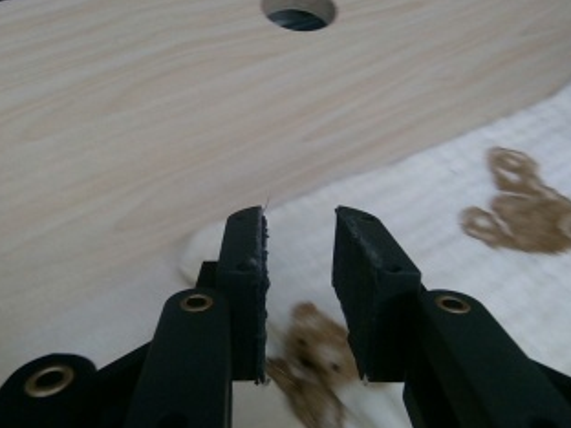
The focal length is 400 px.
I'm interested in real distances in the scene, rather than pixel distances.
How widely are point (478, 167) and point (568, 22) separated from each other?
0.159m

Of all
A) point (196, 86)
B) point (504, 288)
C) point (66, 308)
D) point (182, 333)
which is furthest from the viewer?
point (196, 86)

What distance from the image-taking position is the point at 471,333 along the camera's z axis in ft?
0.216

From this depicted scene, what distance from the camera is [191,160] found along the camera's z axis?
19.0cm

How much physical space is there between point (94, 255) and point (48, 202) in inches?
1.40

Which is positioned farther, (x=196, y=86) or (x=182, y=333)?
(x=196, y=86)

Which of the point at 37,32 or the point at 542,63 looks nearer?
the point at 37,32

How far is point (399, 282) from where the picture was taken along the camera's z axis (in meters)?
0.079

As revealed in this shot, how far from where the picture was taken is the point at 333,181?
0.632 ft

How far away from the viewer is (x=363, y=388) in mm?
148

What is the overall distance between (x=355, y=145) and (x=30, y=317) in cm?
16.4

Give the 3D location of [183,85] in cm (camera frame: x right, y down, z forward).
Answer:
(-5.6, -7.0, 21.4)

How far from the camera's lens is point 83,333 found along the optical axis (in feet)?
0.479

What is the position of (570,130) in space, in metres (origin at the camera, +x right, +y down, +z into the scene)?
(0.157, -0.046, 0.226)

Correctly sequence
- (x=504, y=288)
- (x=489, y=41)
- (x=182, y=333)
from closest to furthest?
(x=182, y=333) < (x=504, y=288) < (x=489, y=41)

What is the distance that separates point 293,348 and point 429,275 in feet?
0.221

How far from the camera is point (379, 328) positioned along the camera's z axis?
3.20 inches

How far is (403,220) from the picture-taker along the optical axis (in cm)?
18.6

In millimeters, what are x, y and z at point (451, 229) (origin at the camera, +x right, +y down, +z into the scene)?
(76, 7, 186)

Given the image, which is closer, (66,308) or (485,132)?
(66,308)

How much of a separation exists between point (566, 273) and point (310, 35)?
187 mm

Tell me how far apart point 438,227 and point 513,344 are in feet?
0.420

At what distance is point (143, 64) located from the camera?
0.219 metres
